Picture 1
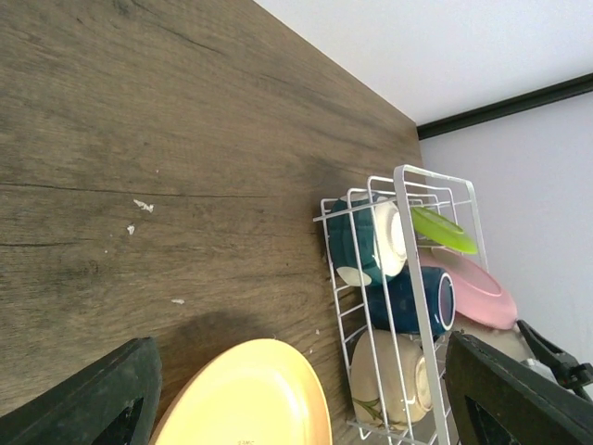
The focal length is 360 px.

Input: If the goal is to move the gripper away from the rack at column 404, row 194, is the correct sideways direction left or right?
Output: left
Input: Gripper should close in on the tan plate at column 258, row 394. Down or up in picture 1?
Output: down
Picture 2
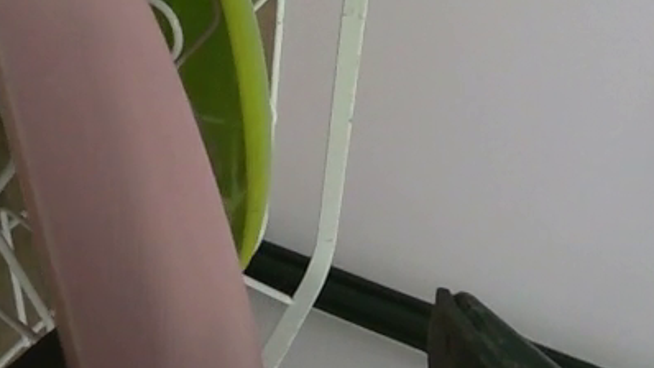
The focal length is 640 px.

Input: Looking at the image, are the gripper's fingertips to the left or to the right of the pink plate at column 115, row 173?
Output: right
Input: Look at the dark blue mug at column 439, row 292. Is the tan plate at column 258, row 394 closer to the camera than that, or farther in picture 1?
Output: closer
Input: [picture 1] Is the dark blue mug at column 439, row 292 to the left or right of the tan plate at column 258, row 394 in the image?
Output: right
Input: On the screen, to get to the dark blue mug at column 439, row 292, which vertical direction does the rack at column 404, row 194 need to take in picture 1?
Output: down
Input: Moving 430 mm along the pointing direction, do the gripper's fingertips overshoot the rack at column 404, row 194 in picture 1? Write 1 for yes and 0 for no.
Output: 1
